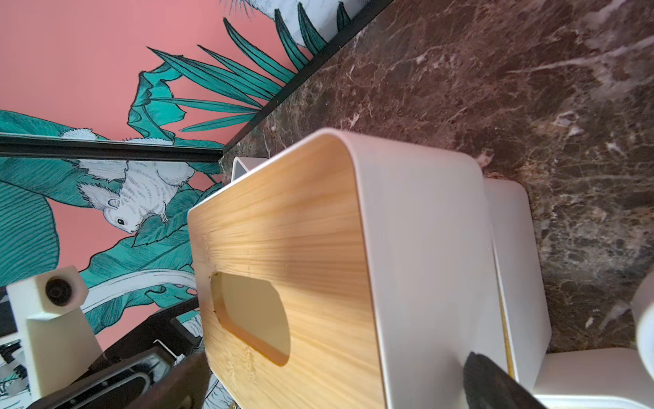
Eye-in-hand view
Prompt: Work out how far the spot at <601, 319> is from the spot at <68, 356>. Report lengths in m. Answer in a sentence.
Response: It comes to 0.368 m.

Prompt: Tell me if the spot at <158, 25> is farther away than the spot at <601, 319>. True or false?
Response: True.

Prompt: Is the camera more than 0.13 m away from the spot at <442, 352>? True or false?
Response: False.

